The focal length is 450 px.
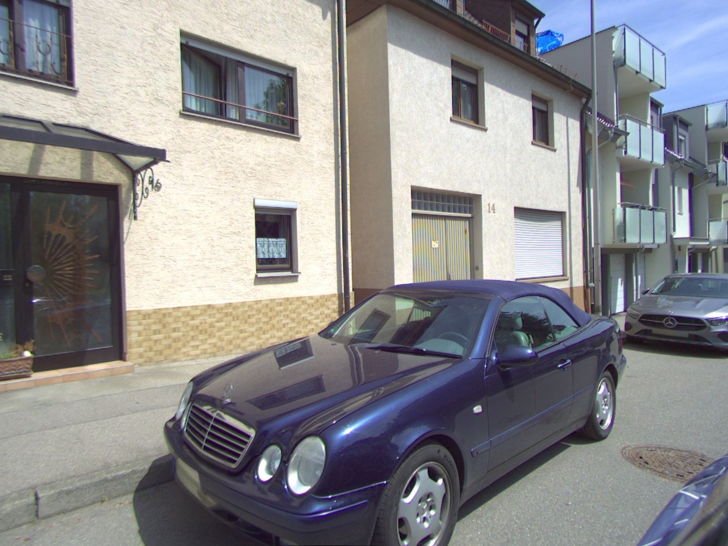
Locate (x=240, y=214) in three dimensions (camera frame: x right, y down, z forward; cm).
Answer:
(-181, -82, 644)

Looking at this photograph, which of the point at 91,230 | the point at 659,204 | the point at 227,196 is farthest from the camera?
the point at 659,204

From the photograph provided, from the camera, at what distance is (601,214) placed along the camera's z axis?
50.3ft

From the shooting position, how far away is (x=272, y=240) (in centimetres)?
705

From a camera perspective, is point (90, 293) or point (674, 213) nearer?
point (90, 293)

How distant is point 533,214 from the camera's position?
12629mm

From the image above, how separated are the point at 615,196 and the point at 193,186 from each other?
14.2 metres

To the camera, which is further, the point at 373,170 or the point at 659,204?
the point at 659,204

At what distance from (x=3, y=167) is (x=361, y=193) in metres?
6.09

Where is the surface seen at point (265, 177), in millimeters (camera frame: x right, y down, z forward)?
(-1497, -1388, 6723)

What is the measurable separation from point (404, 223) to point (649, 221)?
11433 mm

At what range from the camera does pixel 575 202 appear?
1401 centimetres

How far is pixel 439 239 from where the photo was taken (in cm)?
1008

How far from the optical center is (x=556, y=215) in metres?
13.5

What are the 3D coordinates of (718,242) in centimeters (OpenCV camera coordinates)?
(1742, -145, 2370)

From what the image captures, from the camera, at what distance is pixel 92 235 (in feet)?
16.8

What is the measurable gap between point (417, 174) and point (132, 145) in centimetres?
545

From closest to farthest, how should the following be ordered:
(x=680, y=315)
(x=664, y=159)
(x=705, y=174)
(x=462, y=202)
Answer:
(x=680, y=315) < (x=462, y=202) < (x=664, y=159) < (x=705, y=174)

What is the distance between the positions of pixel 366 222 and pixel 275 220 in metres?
2.37

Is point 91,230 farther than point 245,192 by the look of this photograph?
No

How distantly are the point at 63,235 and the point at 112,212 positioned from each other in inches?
23.4

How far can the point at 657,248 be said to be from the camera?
20.3 m

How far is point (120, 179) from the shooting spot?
524 centimetres
